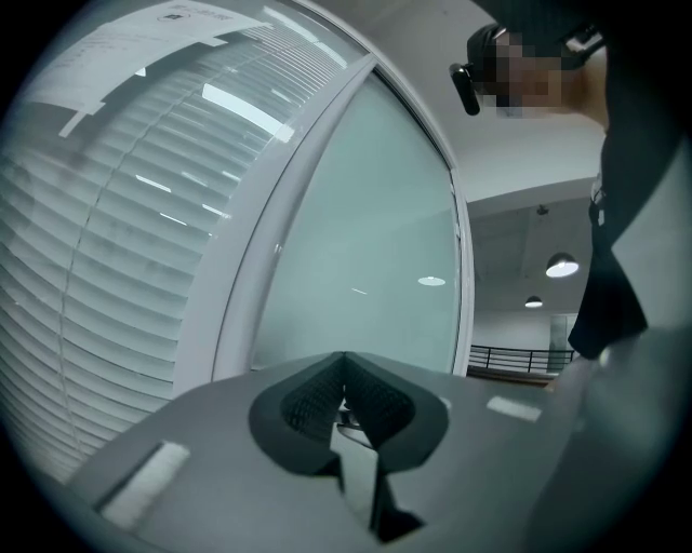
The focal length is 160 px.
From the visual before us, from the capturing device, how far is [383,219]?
359 millimetres

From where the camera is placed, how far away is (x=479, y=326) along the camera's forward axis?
418.9 cm

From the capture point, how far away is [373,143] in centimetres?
37.0

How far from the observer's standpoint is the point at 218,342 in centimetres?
12.0

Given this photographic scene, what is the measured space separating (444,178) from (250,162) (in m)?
1.08

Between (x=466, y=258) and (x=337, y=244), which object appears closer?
(x=337, y=244)

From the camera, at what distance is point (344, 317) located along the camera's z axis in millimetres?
271

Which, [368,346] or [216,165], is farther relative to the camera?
[368,346]

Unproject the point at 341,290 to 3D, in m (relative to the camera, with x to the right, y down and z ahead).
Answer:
(-0.006, 0.025, 0.270)

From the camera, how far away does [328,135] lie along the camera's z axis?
23.0 centimetres

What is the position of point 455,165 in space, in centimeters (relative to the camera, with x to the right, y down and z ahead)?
(83.2, -82.2, 94.6)

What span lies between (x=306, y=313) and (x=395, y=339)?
239 millimetres

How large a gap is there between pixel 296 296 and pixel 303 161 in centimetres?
18.5

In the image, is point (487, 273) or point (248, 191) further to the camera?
point (487, 273)

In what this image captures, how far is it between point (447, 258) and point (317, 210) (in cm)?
62.6

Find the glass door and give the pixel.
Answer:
(368, 260)

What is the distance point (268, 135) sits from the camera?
0.532ft

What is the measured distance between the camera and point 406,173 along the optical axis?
0.47 meters
